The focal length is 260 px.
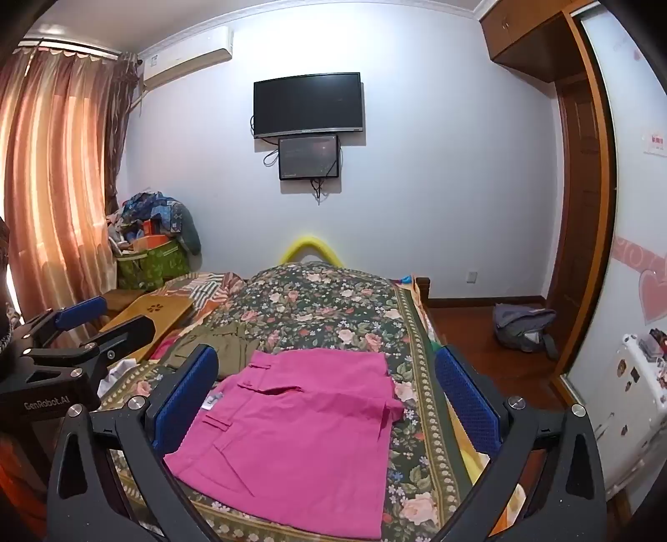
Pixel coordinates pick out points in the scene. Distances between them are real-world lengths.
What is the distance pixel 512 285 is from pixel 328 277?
178.2 cm

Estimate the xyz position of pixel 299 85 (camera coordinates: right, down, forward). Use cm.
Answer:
(-17.2, -126.0, 135.2)

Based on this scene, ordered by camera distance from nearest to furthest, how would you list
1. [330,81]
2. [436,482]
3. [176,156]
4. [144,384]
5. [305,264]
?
[436,482], [144,384], [305,264], [330,81], [176,156]

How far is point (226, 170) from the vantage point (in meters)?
1.67

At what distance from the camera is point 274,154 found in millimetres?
1614

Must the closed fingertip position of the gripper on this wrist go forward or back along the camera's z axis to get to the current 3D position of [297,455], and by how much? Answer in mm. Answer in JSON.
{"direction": "forward", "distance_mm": 165}

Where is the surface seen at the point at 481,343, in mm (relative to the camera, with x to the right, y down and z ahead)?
(1014, 439, 1418)

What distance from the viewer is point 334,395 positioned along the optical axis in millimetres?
414

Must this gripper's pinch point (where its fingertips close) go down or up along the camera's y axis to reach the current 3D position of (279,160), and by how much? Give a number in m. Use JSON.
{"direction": "up", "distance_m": 0.796}

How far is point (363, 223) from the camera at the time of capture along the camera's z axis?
173.8 cm

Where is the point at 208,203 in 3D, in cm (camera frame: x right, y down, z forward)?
(-89.3, -55.6, 176.3)

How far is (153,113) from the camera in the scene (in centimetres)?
150.4

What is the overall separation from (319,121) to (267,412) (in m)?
1.61

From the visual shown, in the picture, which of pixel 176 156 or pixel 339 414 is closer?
pixel 339 414

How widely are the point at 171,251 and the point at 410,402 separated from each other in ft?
6.09

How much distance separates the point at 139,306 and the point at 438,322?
5.966 feet

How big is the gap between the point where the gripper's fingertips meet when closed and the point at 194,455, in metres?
0.31

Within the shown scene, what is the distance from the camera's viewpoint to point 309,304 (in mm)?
851

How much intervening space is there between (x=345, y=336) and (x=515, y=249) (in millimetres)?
1860

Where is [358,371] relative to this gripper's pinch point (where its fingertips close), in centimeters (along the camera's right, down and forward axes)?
(6.9, 17.0, 40.3)

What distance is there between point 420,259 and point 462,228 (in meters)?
0.40

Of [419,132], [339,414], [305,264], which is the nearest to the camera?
[339,414]

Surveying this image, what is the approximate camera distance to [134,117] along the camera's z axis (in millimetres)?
1511

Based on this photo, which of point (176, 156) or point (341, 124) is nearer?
point (341, 124)

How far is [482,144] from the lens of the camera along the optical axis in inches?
56.46

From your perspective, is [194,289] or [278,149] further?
[278,149]

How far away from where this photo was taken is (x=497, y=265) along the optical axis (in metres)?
1.75
